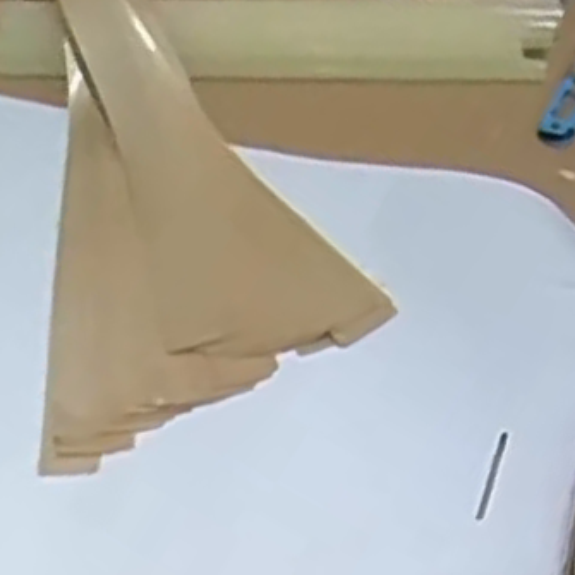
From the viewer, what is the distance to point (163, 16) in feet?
2.15

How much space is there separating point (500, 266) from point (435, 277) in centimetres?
3.0

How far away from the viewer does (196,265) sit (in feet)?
1.84

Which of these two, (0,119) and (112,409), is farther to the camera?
(0,119)

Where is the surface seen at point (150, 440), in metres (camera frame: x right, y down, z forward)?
(-0.057, 0.064, 0.495)

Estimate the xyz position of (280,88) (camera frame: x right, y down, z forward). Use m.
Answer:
(-0.003, -0.108, 0.656)

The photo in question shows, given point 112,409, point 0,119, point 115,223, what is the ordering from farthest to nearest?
point 0,119 → point 115,223 → point 112,409

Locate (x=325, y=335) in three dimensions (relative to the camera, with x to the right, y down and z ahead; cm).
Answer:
(1.7, 2.1, 52.5)

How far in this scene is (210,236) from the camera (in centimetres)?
57.1

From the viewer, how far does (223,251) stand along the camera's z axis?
0.56 m

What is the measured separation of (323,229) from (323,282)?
1.43 inches

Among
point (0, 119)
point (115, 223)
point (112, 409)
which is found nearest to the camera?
point (112, 409)

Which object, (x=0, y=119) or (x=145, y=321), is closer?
(x=145, y=321)

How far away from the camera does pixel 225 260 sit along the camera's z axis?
56.1cm

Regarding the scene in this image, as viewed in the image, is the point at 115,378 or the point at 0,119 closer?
the point at 115,378

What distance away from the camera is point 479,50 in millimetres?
654

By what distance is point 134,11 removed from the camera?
0.64 metres

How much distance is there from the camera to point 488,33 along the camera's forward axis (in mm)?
654

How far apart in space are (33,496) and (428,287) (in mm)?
191

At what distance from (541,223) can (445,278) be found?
5.3cm

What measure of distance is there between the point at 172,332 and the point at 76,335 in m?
0.04

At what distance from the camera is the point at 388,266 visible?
543mm

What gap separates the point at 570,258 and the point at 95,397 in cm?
21.5
